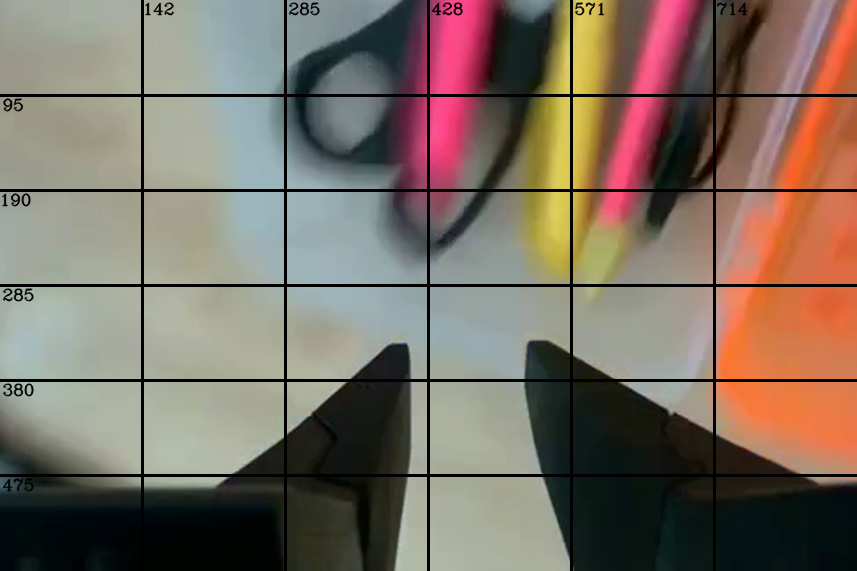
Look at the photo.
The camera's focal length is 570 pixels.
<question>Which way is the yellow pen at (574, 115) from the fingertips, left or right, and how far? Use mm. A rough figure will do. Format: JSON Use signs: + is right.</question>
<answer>{"right_mm": 29}</answer>
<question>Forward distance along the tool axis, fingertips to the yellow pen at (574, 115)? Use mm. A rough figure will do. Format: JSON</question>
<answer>{"estimate_mm": 42}</answer>
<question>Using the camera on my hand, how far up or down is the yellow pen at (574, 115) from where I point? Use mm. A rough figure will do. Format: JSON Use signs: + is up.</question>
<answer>{"up_mm": 42}</answer>
